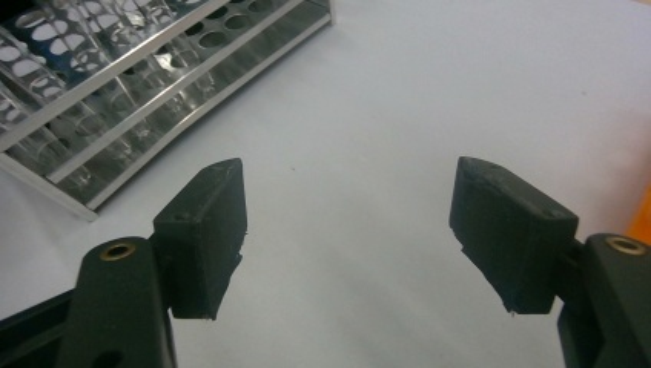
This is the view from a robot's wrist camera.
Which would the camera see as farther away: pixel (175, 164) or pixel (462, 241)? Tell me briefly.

Given pixel (175, 164) and pixel (462, 241), the farther one from the lens is pixel (175, 164).

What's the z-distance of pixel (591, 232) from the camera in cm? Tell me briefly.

Pixel (591, 232) is at a depth of 16.7 centimetres.

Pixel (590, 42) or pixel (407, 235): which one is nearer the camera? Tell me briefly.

Of pixel (590, 42) and pixel (407, 235), nearest the camera position is pixel (407, 235).

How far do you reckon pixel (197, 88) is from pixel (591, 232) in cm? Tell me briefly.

The distance of pixel (197, 88) from pixel (591, 232) is about 24.5 centimetres.

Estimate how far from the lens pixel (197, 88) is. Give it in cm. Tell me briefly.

The distance between the lens and pixel (197, 88) is 22.4 centimetres.

